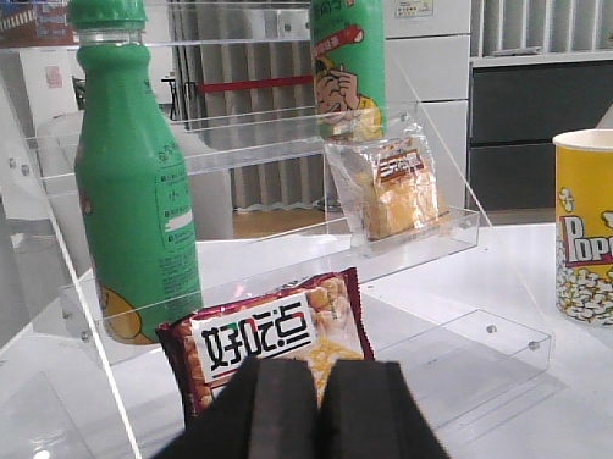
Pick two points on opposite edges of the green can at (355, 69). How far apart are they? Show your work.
Physical span ≈ 6.0 cm
Edge pixels: (315, 70), (383, 69)
Apparent span = √((383 - 315)² + (70 - 69)²) = 68 px
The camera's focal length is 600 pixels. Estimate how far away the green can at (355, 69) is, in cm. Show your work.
Depth = focal length · physical span / apparent span = 600 · 6.0 / 68 = 52.9 cm
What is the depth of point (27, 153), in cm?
42.0
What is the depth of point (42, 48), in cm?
44.5
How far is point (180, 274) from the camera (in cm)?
37.9
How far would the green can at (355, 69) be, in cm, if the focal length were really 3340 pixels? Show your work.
Depth = focal length · physical span / apparent span = 3340 · 6.0 / 68 = 294.7 cm
